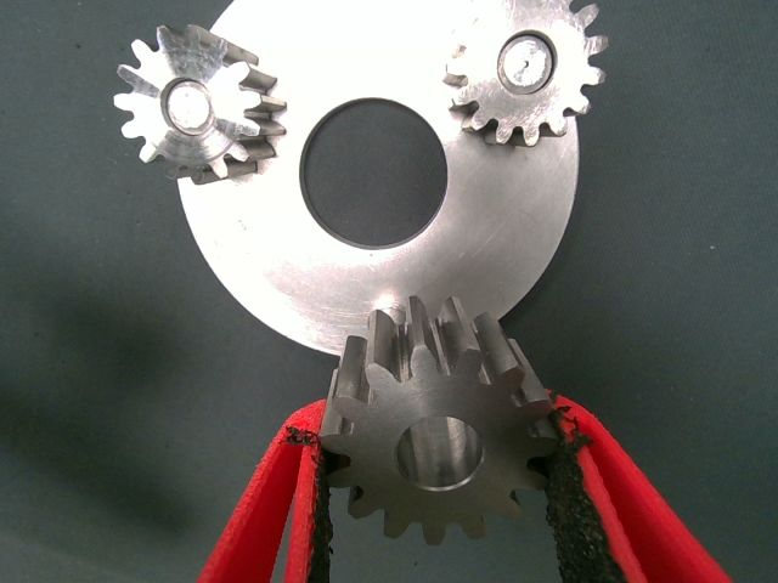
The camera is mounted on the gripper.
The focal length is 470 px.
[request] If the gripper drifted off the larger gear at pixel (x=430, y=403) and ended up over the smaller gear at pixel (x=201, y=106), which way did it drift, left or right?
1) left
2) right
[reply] 1
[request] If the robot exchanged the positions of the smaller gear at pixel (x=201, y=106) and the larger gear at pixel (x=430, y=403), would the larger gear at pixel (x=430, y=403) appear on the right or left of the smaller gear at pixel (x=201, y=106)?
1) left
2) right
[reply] 1
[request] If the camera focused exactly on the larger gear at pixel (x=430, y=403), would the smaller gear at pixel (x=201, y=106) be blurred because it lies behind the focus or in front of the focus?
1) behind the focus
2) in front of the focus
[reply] 1
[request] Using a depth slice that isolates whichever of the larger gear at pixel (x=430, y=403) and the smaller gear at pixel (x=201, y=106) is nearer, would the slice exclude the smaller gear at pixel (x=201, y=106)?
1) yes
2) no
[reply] 1
